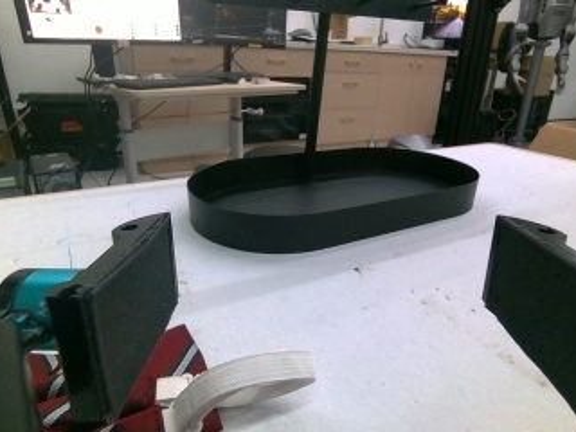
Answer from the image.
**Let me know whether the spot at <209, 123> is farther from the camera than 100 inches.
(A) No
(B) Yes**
A

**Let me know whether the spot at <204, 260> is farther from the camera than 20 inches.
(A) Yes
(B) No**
B

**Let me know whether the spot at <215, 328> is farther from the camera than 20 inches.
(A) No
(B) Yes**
A

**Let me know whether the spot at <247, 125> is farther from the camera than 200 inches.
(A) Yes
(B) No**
B

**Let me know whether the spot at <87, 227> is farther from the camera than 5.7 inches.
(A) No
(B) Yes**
B

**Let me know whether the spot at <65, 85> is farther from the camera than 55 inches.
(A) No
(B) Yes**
B

